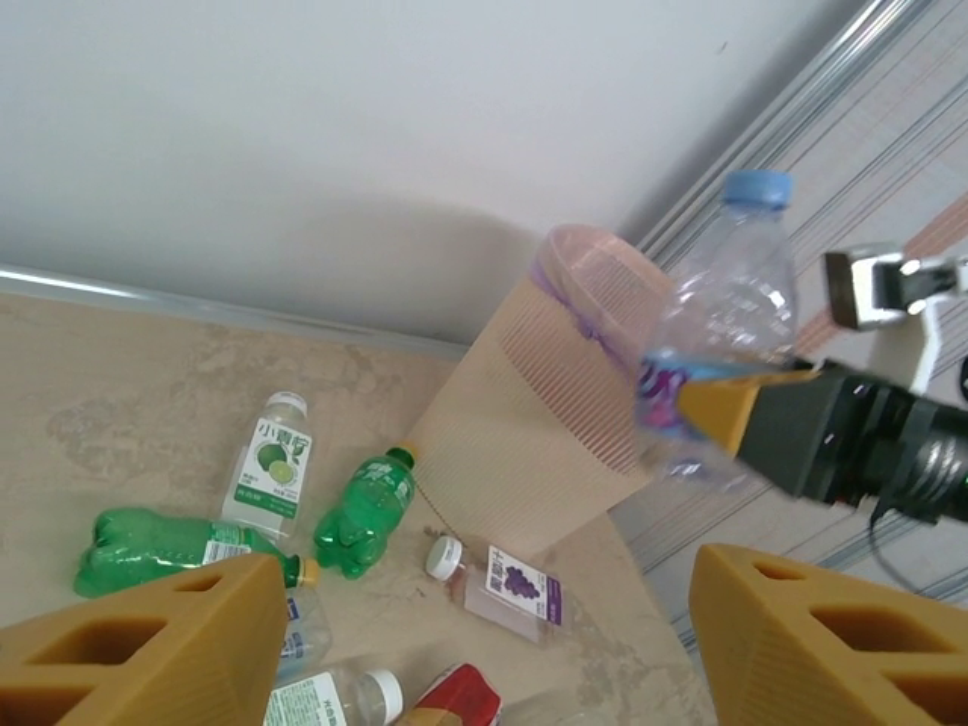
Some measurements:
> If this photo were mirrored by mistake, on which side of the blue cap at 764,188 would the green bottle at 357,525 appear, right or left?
Right
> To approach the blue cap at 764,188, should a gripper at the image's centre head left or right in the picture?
Right
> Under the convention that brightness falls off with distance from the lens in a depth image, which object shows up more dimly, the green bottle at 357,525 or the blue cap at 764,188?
The green bottle
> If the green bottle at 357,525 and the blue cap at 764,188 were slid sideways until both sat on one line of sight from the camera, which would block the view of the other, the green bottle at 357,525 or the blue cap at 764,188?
The blue cap
